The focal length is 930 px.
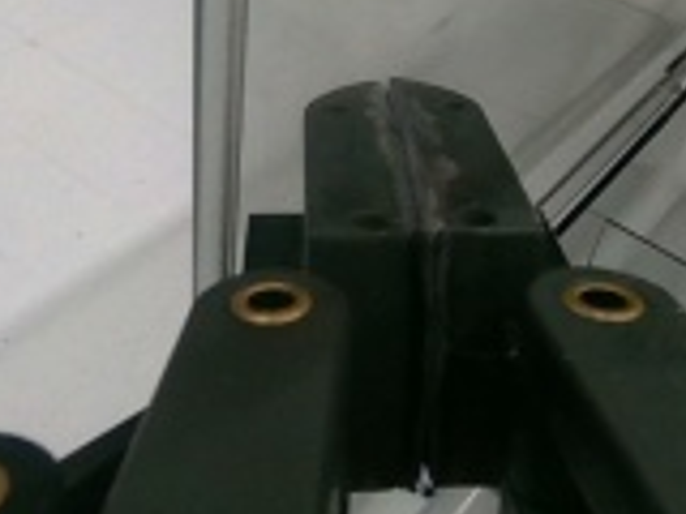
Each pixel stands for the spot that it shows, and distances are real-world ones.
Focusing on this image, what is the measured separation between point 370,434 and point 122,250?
140 millimetres

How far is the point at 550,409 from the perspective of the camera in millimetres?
74

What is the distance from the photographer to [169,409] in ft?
0.212

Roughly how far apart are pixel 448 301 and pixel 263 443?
2.8 cm

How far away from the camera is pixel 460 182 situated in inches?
3.62

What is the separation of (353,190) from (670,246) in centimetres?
17.3

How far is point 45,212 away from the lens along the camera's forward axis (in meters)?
0.219

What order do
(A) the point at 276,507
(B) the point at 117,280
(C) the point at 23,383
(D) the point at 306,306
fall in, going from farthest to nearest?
(B) the point at 117,280
(C) the point at 23,383
(D) the point at 306,306
(A) the point at 276,507

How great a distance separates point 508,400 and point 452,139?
3.1cm

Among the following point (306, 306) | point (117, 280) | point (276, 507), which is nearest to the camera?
point (276, 507)

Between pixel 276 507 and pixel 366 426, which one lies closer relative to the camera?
pixel 276 507

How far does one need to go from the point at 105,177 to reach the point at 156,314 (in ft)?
0.153

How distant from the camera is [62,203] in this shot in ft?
0.727

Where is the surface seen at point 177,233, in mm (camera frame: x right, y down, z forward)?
(-39, -6, 221)

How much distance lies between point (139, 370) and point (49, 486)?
13.3cm

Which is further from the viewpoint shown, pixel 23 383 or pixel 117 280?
pixel 117 280

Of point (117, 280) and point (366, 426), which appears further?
point (117, 280)

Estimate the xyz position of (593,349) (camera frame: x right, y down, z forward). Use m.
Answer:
(0.019, 0.007, 0.071)

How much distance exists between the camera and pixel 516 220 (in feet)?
0.283

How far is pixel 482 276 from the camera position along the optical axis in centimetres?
8.4

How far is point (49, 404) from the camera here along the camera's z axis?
182mm

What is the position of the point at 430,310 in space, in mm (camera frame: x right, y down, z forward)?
(8, 5, 85)

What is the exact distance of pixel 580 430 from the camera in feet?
0.220
